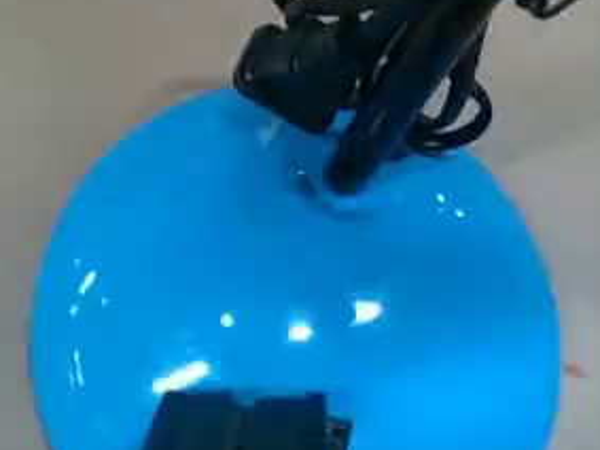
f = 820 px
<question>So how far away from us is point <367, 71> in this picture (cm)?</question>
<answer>17.1</answer>
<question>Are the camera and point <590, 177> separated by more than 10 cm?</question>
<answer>yes</answer>
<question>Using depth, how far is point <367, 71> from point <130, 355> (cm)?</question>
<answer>9.2</answer>
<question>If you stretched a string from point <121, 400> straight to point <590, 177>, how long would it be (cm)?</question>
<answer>15.6</answer>
